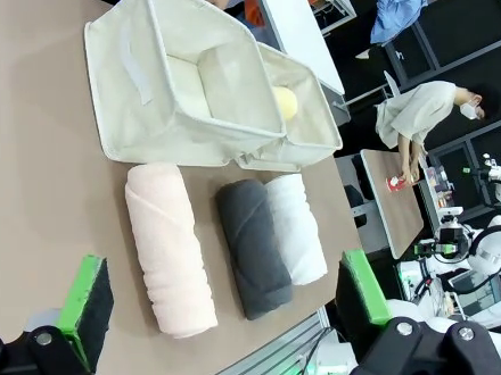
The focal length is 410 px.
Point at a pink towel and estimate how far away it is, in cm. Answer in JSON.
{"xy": [157, 200], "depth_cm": 48.9}
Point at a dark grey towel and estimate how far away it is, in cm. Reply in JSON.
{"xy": [261, 274], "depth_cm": 60.4}
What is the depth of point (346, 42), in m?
3.83
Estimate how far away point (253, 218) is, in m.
0.63
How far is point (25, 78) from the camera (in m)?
0.46
